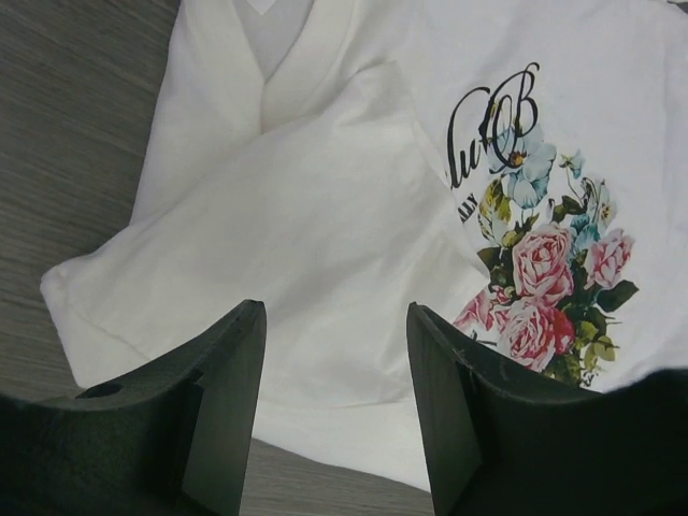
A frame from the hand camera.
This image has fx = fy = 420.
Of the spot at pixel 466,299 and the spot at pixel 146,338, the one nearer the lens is the spot at pixel 146,338.
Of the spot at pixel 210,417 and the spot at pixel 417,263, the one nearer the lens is the spot at pixel 210,417.
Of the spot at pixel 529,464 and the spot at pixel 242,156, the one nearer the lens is the spot at pixel 529,464.
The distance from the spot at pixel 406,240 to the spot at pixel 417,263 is 4 cm.
